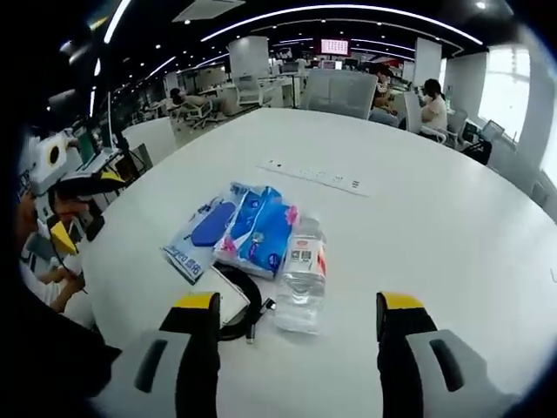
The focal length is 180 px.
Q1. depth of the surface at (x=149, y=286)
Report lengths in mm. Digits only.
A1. 237

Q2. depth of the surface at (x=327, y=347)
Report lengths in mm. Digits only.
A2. 186

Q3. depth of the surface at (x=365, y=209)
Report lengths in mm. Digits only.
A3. 357

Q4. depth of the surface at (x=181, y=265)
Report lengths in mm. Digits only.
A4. 252

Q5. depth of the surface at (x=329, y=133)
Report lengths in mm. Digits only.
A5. 645

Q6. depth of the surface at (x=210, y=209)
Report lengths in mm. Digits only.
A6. 359

